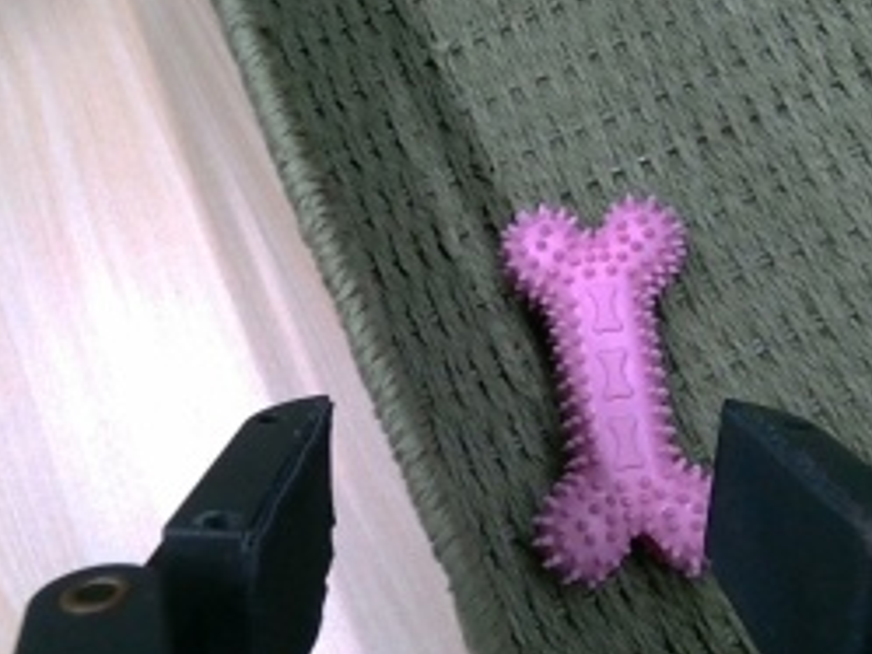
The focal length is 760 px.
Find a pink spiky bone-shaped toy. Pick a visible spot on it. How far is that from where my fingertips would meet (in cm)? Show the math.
Where the fingertips would meet: pixel (507, 439), depth ≈ 11.2 cm
Pink spiky bone-shaped toy: pixel (614, 386), depth ≈ 22.3 cm
Ahead = object depth - fingertip depth = 22.3 - 11.2 = 11.1 cm
Right of the fingertips ≈ 4.0 cm
Down from the fingertips ≈ -0.9 cm
Total distance = sqrt(ahead^2 + right^2 + down^2) = sqrt(11.1^2 + 4.0^2 + (-0.9)^2) = 11.8 cm
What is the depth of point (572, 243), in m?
0.23
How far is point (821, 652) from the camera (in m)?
0.08
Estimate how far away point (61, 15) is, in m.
0.32
